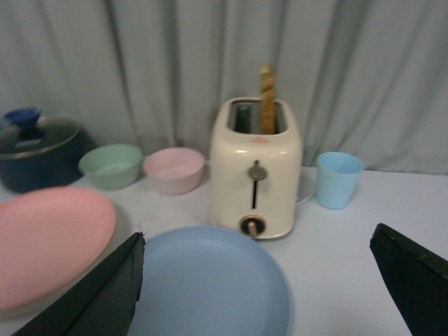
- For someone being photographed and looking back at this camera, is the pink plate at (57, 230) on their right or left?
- right
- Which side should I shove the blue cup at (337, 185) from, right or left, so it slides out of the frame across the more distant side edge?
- right
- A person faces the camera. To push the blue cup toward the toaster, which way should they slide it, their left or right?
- right
